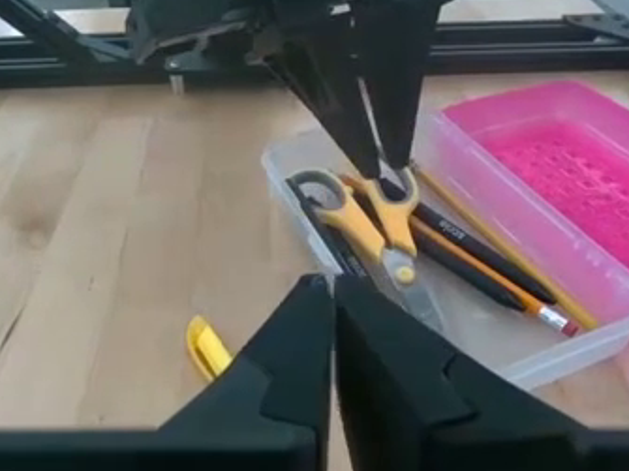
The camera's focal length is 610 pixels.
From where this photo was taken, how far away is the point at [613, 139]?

45.8 centimeters.

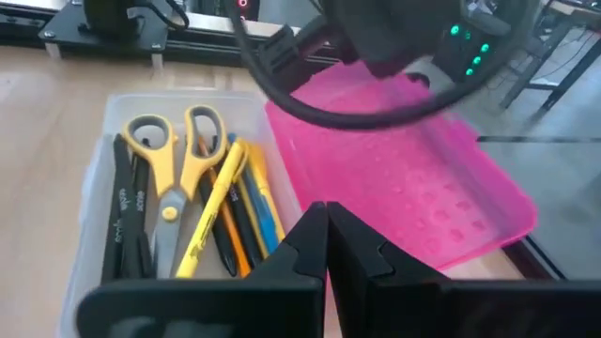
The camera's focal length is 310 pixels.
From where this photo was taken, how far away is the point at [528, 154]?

226.8 centimeters.

